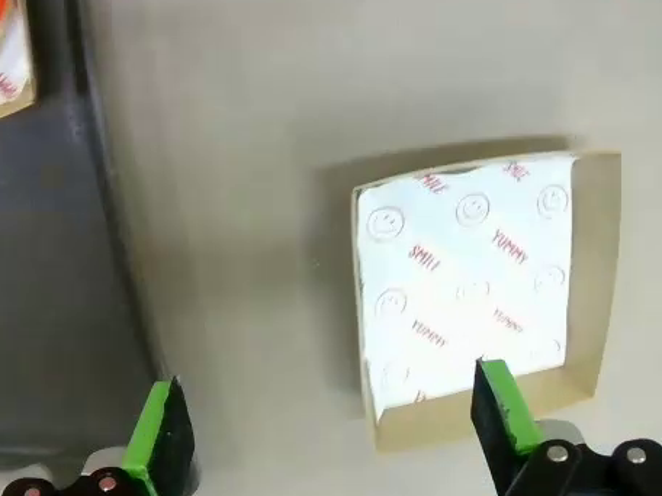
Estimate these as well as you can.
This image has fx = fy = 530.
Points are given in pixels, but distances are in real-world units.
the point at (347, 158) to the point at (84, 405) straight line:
19.3 centimeters
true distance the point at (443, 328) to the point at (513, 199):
7.6 centimeters
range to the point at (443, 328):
27.2 centimeters
